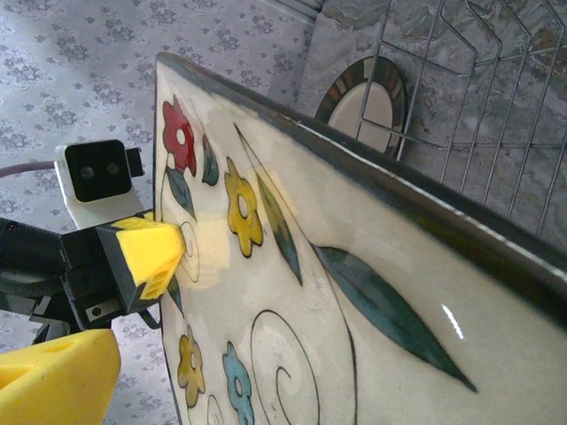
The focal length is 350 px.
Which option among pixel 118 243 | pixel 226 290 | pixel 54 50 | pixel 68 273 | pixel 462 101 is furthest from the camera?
pixel 54 50

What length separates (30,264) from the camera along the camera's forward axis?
27.4 cm

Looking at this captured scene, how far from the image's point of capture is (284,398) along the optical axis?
0.107 metres

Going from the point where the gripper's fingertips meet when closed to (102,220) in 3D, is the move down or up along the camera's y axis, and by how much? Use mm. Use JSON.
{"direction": "up", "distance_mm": 30}

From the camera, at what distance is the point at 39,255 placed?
0.911ft

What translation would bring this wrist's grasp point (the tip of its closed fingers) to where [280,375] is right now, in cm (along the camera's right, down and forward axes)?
(-0.2, 1.6, 1.5)

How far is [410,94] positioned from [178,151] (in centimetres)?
36.5

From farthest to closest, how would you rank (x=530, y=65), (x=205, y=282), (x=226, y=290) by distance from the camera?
(x=530, y=65), (x=205, y=282), (x=226, y=290)

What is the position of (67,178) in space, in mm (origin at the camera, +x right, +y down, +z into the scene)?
(-150, -24, 238)

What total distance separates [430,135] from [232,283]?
0.356m

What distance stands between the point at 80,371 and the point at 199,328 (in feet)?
0.376

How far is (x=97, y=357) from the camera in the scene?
0.277ft

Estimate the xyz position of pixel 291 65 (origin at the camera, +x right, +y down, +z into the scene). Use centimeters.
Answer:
(1.6, -33.4, 77.8)

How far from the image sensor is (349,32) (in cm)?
59.9

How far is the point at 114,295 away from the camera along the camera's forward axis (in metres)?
0.246

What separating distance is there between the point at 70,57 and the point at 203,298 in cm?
62.5

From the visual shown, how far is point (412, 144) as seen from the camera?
43.1 centimetres

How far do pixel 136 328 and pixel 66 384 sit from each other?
73.9cm

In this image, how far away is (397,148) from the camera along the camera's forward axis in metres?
0.430

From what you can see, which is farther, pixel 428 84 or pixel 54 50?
pixel 54 50

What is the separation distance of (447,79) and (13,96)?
0.669 m

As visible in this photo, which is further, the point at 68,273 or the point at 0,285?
the point at 0,285

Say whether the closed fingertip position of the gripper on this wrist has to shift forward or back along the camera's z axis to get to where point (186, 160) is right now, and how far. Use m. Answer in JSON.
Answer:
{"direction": "forward", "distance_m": 0.076}

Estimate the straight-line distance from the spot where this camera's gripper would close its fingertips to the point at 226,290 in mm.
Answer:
53

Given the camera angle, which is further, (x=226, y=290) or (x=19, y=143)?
(x=19, y=143)

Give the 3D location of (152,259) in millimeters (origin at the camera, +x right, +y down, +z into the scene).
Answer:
(-76, 27, 199)

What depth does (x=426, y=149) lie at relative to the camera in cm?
41.0
